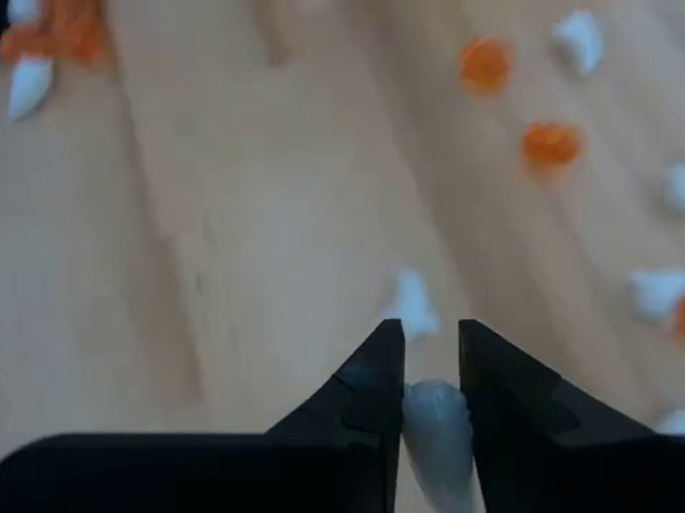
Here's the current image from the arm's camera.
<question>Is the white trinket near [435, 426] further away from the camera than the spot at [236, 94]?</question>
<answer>No</answer>
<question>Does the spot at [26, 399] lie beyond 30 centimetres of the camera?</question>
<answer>No</answer>
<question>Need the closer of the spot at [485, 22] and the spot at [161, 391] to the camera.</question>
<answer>spot at [161, 391]</answer>
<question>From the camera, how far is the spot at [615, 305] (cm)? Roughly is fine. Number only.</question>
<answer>17</answer>
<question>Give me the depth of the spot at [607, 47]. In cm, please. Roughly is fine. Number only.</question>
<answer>21</answer>
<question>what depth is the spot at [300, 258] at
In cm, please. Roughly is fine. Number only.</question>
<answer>20</answer>
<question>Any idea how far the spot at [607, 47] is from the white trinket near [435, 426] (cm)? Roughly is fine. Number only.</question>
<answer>21</answer>
